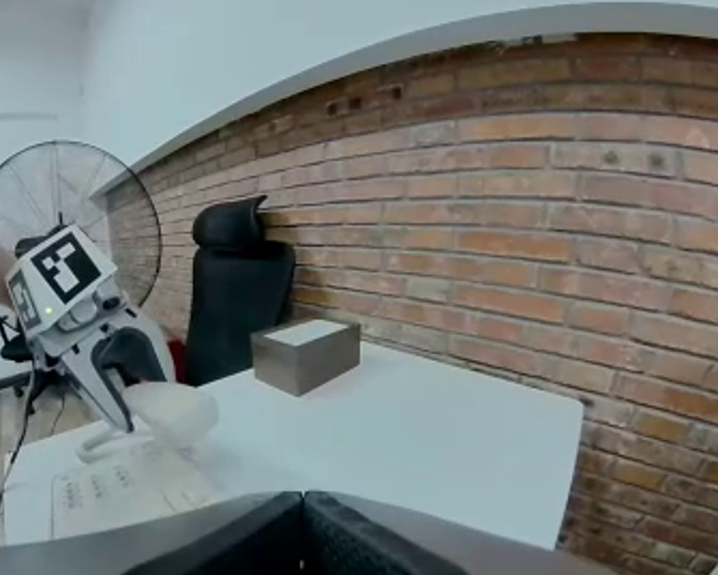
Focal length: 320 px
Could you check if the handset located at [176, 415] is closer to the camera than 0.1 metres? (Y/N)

N.

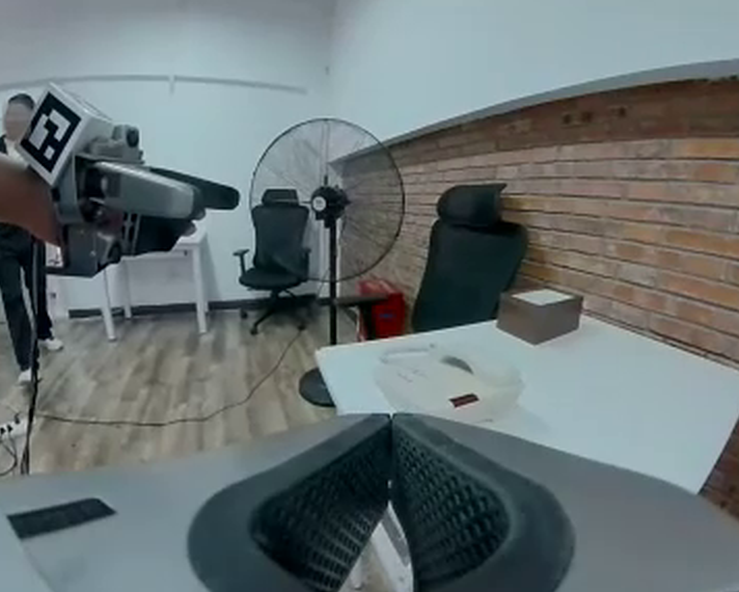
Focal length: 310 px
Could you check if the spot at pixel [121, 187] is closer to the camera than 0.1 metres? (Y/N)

N.

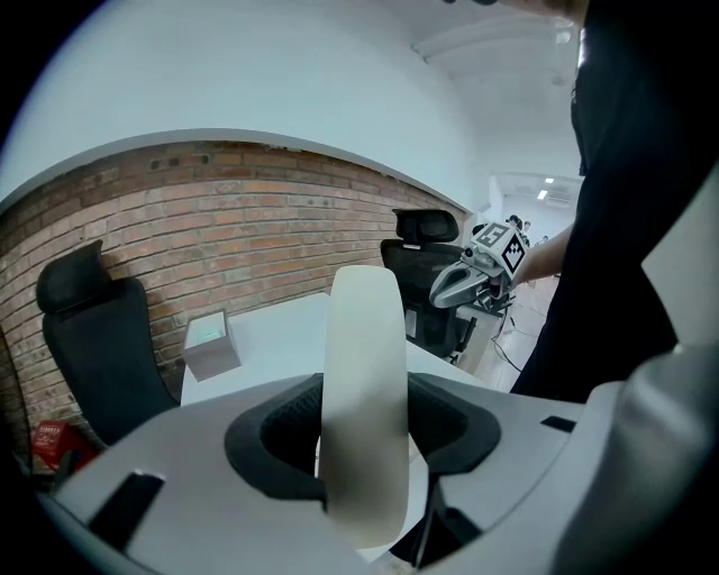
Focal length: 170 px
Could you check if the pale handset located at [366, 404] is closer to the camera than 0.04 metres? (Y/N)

N.

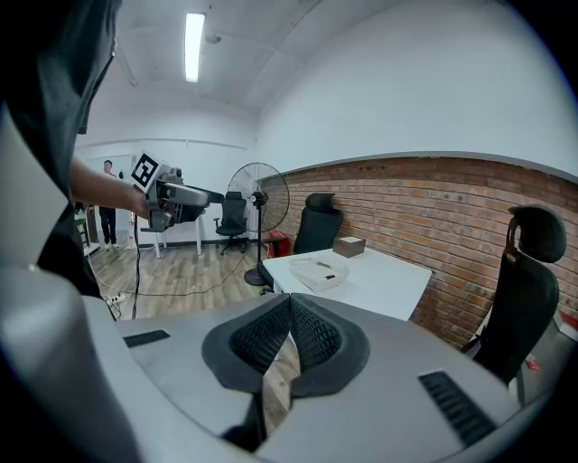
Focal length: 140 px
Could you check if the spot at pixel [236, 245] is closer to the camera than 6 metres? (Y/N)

Y.

